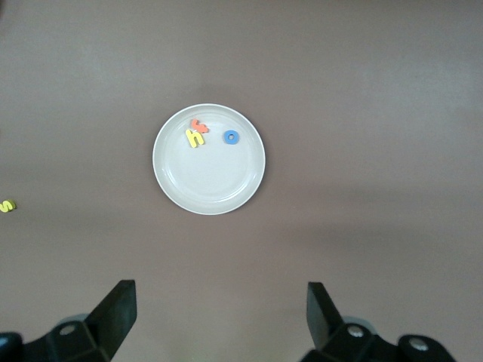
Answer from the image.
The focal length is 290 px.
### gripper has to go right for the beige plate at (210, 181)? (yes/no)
no

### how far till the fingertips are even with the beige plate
38.7 centimeters

